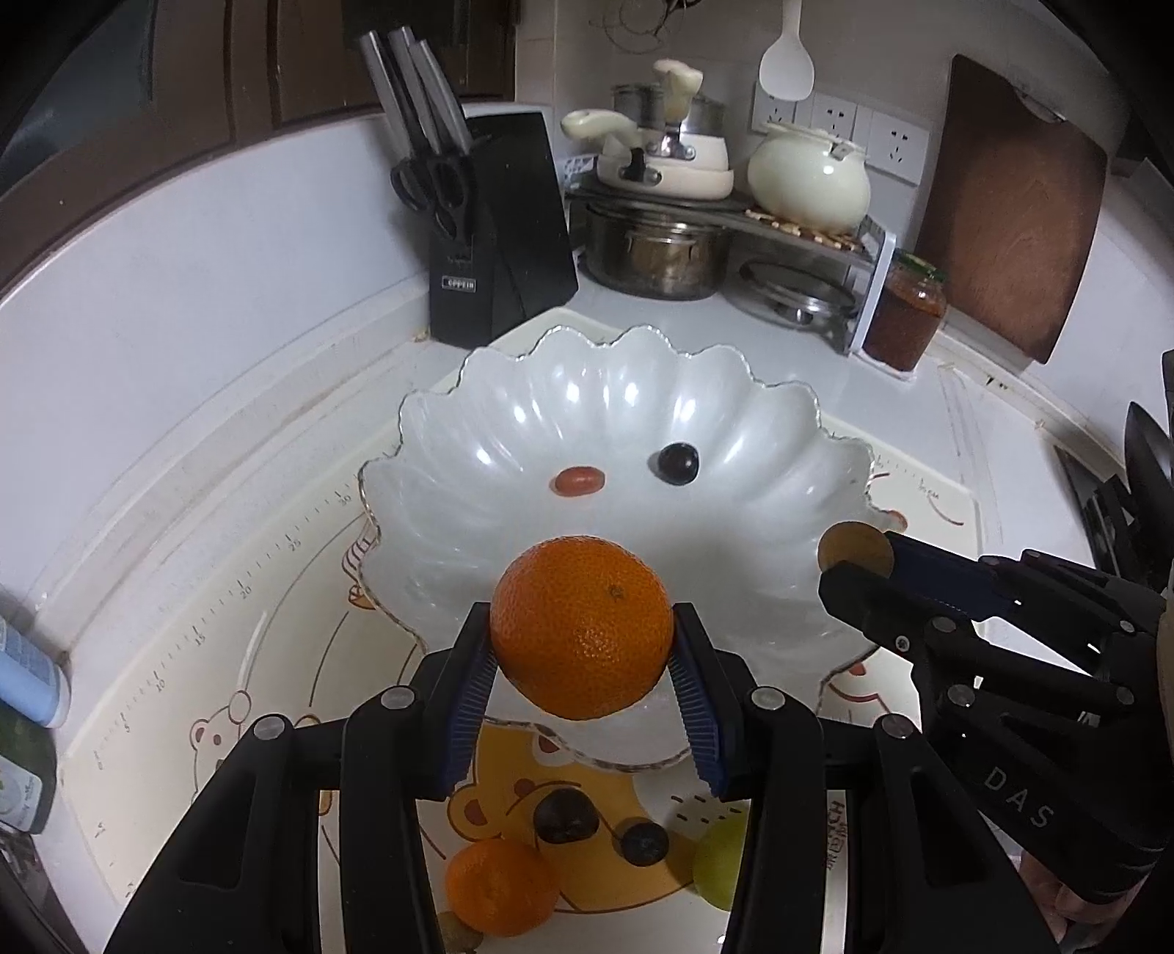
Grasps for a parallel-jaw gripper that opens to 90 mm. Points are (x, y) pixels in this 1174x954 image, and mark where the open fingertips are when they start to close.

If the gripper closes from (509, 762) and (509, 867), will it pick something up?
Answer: No

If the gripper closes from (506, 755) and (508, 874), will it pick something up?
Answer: No

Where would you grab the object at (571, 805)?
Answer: [[511, 812], [621, 818]]

